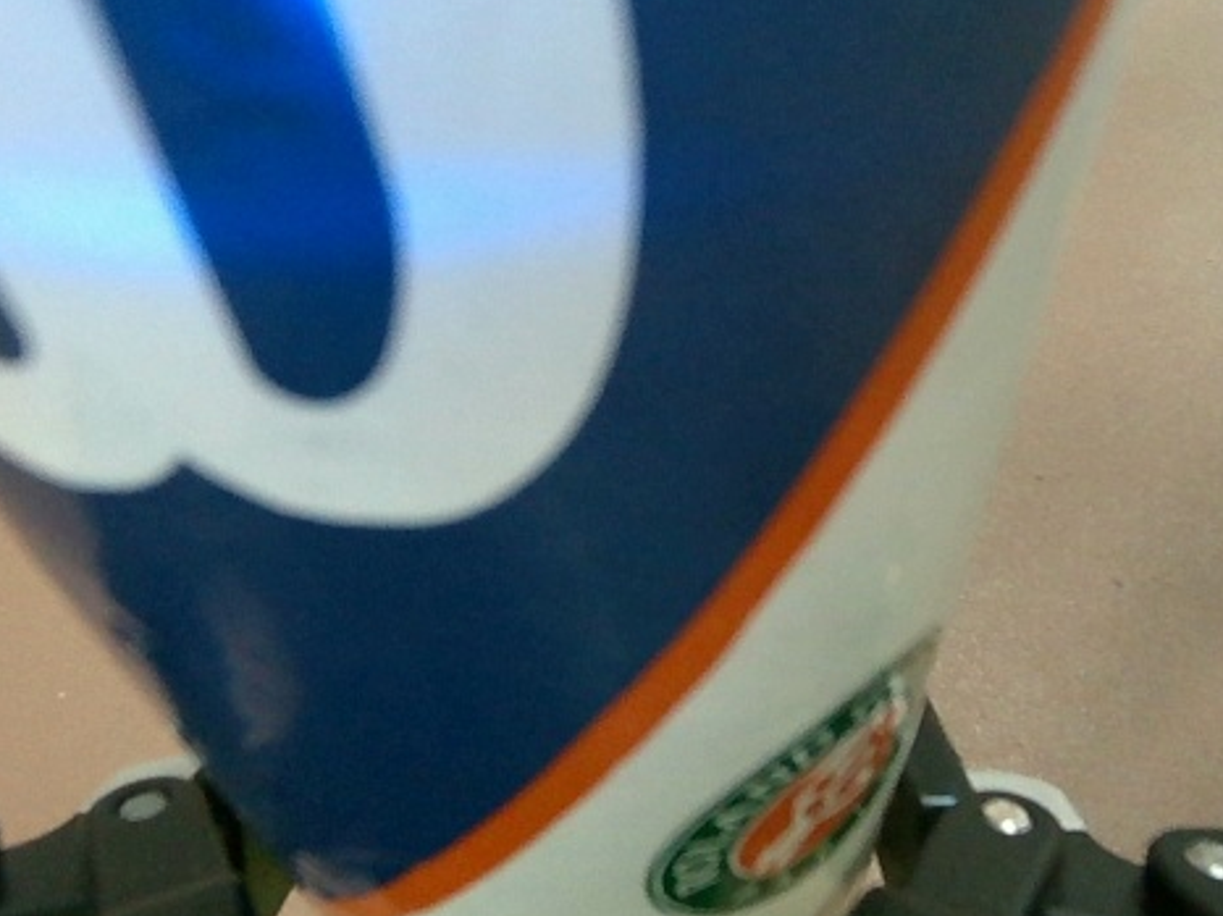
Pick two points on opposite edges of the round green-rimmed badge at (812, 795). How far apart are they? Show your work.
Physical size ≈ 2.6 cm
Edge pixels: (667, 912), (907, 720)
Size in the image = √((907 - 667)² + (912 - 720)²) = 307 px
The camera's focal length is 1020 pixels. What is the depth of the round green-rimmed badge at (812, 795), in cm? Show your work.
Distance from the camera = focal length × physical size / size in the image = 1020 × 2.6 / 307 = 8.6 cm
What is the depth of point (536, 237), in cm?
7.0
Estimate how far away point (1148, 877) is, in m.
0.081
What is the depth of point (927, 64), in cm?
7.4
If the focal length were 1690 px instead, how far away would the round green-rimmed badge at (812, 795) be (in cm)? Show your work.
Distance from the camera = focal length × physical size / size in the image = 1690 × 2.6 / 307 = 14.3 cm
